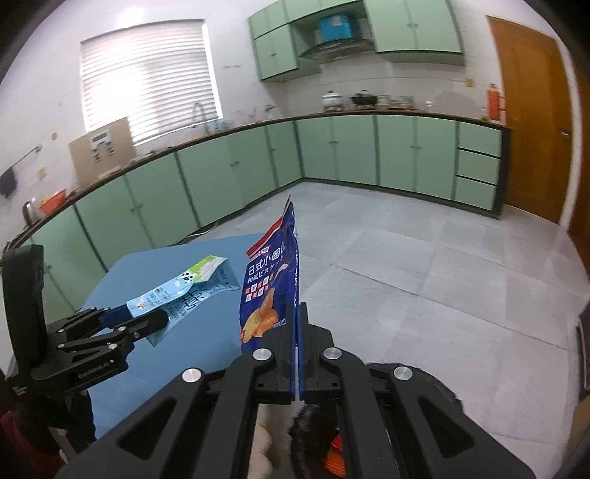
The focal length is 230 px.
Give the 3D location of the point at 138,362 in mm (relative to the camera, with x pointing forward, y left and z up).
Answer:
(264, 249, -176)

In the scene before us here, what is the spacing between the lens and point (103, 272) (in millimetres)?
1207

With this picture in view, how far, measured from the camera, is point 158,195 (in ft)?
4.64

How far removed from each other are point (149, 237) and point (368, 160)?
1972 millimetres

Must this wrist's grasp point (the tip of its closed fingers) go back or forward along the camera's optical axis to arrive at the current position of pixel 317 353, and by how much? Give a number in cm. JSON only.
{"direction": "back", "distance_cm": 4.8}

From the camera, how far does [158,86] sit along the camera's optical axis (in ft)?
4.70

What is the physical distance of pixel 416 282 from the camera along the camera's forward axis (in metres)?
1.00

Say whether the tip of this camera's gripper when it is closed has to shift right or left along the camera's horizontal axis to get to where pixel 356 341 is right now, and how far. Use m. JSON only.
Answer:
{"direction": "right", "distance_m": 0.232}

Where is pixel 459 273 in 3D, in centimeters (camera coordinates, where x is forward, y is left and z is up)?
(97.0, -87.0, -11.8)

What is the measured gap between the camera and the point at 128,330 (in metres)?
0.14

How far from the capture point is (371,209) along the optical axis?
1.71 meters

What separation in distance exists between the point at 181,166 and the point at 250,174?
0.68 meters

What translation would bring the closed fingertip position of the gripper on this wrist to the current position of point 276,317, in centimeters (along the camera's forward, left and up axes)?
(1.2, 1.3, -0.6)

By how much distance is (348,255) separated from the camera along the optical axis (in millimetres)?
1278

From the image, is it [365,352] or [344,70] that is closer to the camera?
[365,352]

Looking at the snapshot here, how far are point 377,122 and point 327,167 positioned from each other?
76.2 cm

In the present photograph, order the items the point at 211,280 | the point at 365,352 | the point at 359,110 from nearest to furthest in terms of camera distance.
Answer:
the point at 211,280 → the point at 365,352 → the point at 359,110

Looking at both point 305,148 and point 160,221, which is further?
point 305,148

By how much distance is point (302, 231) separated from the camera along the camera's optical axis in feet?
5.19

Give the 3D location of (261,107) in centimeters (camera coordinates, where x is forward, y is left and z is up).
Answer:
(237.0, 41.9, 177.1)

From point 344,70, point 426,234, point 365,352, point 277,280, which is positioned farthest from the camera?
point 344,70

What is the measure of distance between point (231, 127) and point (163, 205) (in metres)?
1.27

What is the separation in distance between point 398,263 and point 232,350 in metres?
1.07

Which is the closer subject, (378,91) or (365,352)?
(365,352)

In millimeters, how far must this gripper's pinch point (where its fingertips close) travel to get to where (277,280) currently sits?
34

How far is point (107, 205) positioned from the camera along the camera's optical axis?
1.13 meters

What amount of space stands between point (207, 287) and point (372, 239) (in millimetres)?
1280
